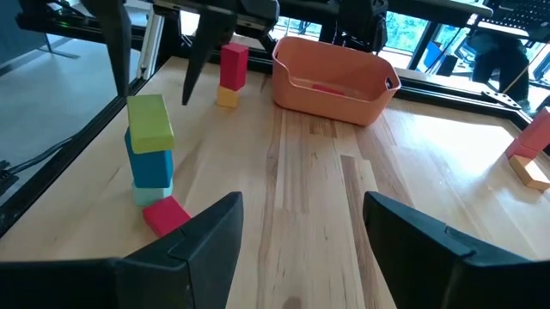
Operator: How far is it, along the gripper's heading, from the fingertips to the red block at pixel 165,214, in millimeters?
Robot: 129
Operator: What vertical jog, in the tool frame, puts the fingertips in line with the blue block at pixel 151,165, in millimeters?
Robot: 37 down
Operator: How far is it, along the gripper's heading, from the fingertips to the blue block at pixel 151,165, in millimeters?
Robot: 127
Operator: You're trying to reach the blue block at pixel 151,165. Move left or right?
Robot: left
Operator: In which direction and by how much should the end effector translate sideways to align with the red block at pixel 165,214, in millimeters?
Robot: 119 to the left
